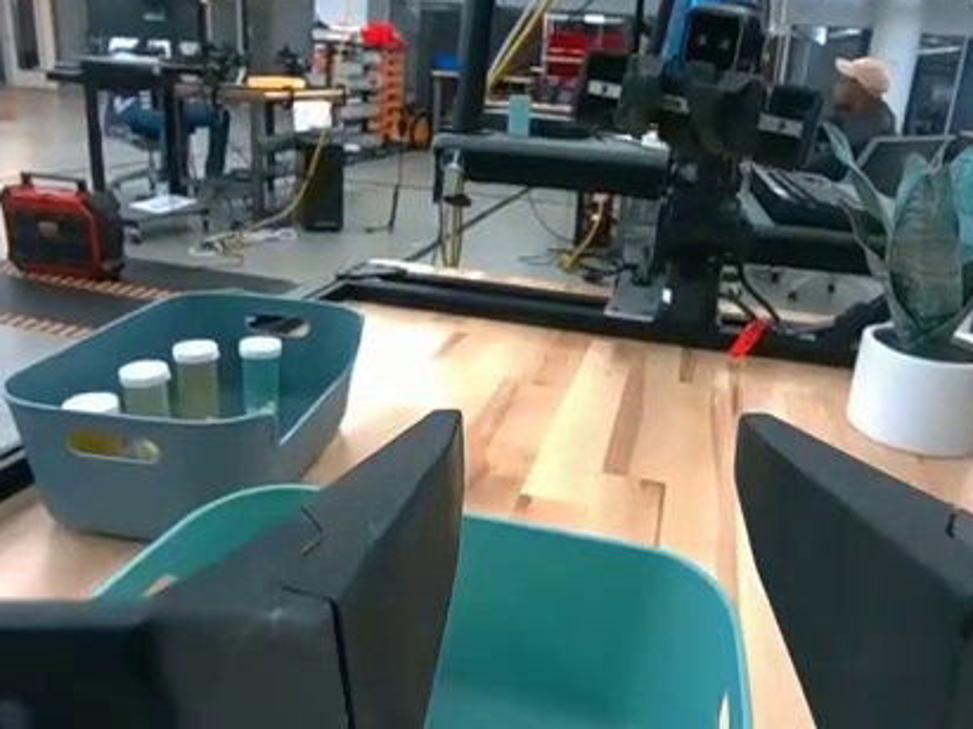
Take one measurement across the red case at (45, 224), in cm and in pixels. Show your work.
Physical size ≈ 44.3 cm
Endpoints: (3, 221), (123, 232)
Size in pixels = √((123 − 3)² + (232 − 221)²) = 121 px
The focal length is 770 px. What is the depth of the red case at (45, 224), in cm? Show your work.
Distance = focal length × physical size ÷ size in pixels = 770 × 44.3 ÷ 121 = 281.9 cm
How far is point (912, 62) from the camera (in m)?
3.710
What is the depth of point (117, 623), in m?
0.035
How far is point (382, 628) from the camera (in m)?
0.068
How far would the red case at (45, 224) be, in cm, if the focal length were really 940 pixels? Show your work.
Distance = focal length × physical size ÷ size in pixels = 940 × 44.3 ÷ 121 = 344.1 cm
